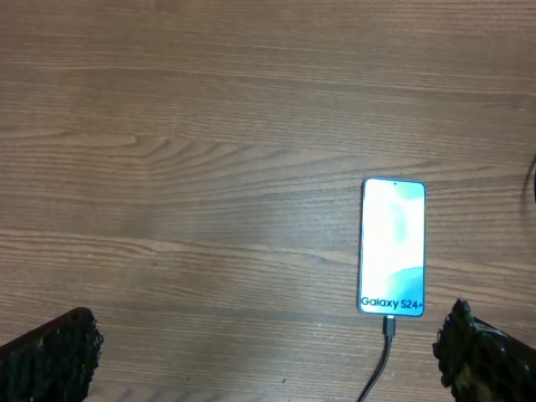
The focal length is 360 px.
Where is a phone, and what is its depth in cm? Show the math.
Location: (392, 252)
Endpoints: (391, 313), (395, 179)
Size in the image = √((395 − 391)² + (313 − 179)²) = 134 px
True size ≈ 15.5 cm
Depth = focal length × true size ÷ size in the image = 360 × 15.5 ÷ 134 = 41.6 cm
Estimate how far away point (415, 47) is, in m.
0.476
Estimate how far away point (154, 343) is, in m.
0.401
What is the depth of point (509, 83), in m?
0.474
